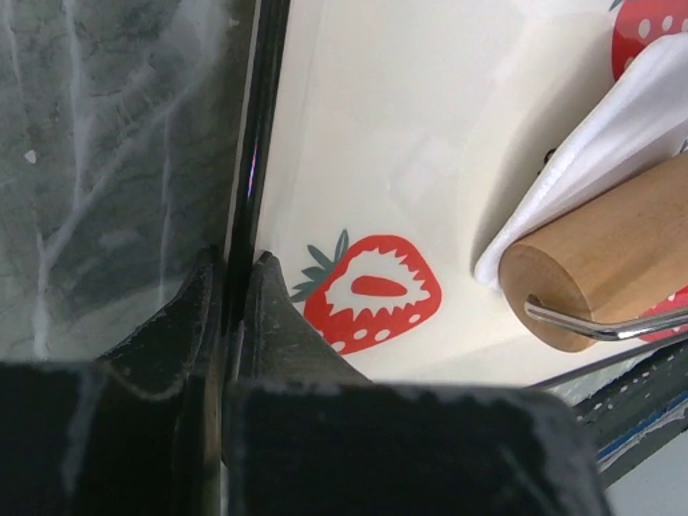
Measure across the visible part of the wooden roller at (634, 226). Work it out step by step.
Real span ~ 3.8 cm
Opposite edges: (612, 188), (673, 292)
Apparent span = sqrt((673 - 612)**2 + (292 - 188)**2) = 121 px
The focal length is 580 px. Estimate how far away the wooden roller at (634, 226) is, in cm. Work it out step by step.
Distance = focal length * real span / apparent span = 580 * 3.8 / 121 = 18.2 cm
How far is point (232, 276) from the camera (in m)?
0.124
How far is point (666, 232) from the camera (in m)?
0.183
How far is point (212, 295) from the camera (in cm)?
11.0
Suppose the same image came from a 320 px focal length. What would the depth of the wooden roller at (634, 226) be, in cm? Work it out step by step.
Distance = focal length * real span / apparent span = 320 * 3.8 / 121 = 10.0 cm
